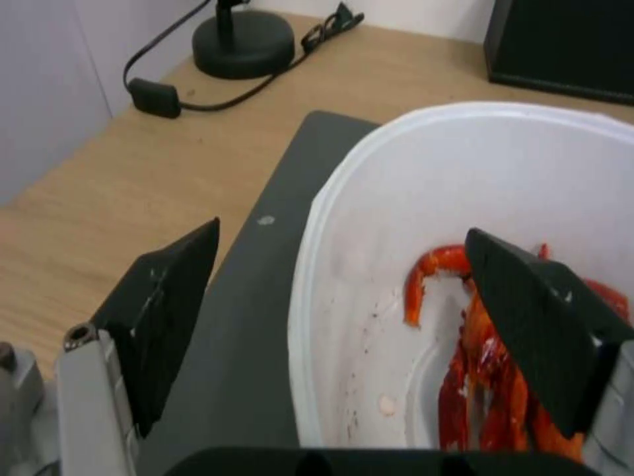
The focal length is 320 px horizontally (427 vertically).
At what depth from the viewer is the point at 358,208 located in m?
0.17

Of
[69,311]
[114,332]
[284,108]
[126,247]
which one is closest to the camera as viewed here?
[114,332]

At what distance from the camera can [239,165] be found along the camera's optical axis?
1.021ft

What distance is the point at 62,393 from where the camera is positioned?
6.2 centimetres

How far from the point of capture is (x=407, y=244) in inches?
8.39

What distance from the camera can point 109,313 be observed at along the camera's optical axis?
7.8cm

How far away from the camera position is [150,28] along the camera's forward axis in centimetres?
66.0

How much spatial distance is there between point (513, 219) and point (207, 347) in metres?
0.20

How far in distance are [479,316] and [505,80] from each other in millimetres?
339

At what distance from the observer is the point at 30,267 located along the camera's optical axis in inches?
9.22

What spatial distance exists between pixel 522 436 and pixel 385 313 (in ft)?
0.29

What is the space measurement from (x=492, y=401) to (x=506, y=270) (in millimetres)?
91

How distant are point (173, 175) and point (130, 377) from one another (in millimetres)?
253

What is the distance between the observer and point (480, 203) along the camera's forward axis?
203 mm

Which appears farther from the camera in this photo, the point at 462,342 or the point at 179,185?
the point at 179,185

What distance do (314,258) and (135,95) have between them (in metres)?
0.34

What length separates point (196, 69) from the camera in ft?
1.44

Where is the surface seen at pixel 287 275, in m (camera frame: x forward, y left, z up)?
(0.232, 0.021, -0.020)

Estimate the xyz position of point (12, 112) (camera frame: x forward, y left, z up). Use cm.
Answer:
(57.5, 55.2, 17.2)

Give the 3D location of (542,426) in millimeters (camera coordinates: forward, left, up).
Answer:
(155, -111, -69)

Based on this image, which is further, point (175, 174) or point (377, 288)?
point (175, 174)

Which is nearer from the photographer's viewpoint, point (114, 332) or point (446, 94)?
point (114, 332)

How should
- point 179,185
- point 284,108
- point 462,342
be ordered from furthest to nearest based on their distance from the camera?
point 284,108 > point 179,185 > point 462,342
